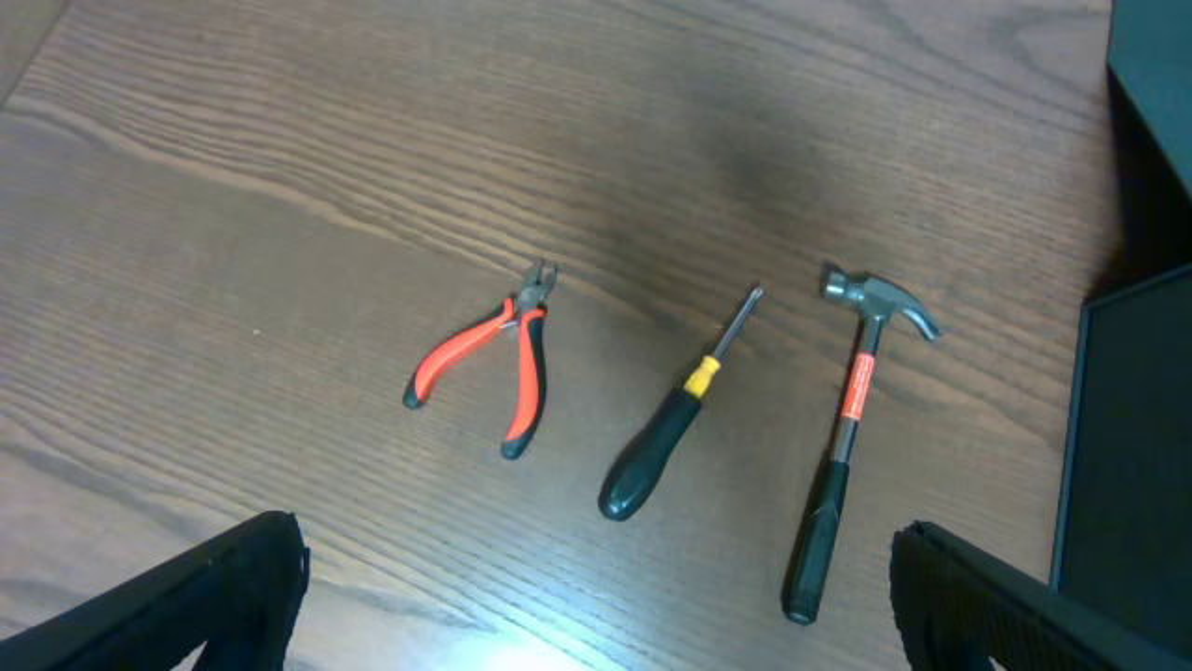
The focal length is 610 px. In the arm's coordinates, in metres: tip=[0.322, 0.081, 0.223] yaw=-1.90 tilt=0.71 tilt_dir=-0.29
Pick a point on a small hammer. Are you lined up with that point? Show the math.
Small hammer: at (880, 299)
Where the gripper would land if lowered straight down: (611, 512)
Offset right in the picture ≈ 0.147 m
Offset up in the picture ≈ 0.114 m
Picture right, in the arm's axes = (cos(yaw), sin(yaw)) = (cos(-1.90), sin(-1.90)) = (-0.323, -0.946)
Picture up, in the arm's axes = (-sin(yaw), cos(yaw)) = (0.946, -0.323)
Move = offset right · picture right + offset up · picture up = 0.147 · (-0.323, -0.946) + 0.114 · (0.946, -0.323) = (0.060, -0.176) m
New position = tip + move = (0.322, 0.081) + (0.060, -0.176) = (0.382, -0.095) m
Distance to move = √(0.060² + (-0.176)²) = 0.186 m
Lined up (within 0.02 m)? 0.186 ≥ 0.02, so no
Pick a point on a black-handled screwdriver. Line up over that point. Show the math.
Black-handled screwdriver: at (636, 474)
Where the gripper would land if lowered straight down: (611, 512)
Offset right in the picture ≈ 0.013 m
Offset up in the picture ≈ 0.019 m
Picture right, in the arm's axes = (cos(yaw), sin(yaw)) = (cos(-1.90), sin(-1.90)) = (-0.323, -0.946)
Picture up, in the arm's axes = (-sin(yaw), cos(yaw)) = (0.946, -0.323)
Move = offset right · picture right + offset up · picture up = 0.013 · (-0.323, -0.946) + 0.019 · (0.946, -0.323) = (0.014, -0.018) m
New position = tip + move = (0.322, 0.081) + (0.014, -0.018) = (0.336, 0.063) m
Distance to move = √(0.014² + (-0.018)²) = 0.023 m
Lined up already (within 0.02 m)? 0.023 ≥ 0.02, so no
